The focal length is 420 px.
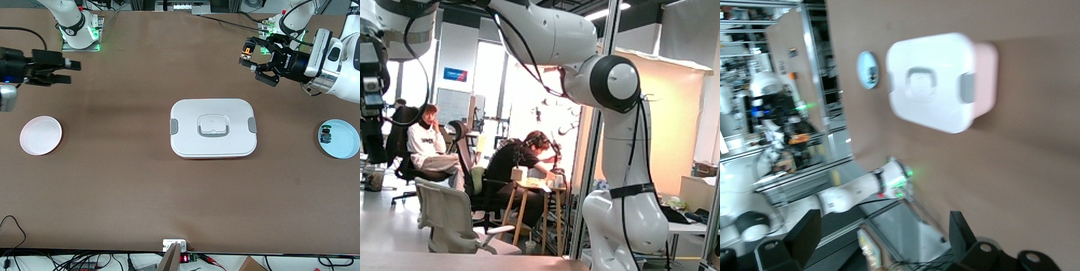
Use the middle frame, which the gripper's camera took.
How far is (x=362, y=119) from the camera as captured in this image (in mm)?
618

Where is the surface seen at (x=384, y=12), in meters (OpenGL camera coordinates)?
(-0.250, 0.197, -0.693)

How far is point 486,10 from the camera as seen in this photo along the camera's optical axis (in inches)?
29.66

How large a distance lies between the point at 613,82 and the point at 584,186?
0.83m

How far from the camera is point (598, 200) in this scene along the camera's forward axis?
0.94 metres

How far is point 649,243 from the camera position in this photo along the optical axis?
33.52 inches

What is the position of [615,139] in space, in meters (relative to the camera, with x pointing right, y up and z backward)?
(0.157, -0.010, -0.871)

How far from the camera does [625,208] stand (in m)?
0.87

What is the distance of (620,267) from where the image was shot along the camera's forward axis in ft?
3.05

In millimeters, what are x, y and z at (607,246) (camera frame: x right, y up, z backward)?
(155, -255, -940)

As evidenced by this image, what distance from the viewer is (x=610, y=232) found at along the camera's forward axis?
0.91 metres

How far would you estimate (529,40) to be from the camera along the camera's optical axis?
2.619 feet

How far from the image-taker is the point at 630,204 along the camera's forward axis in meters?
0.87

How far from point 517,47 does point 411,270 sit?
2.752ft
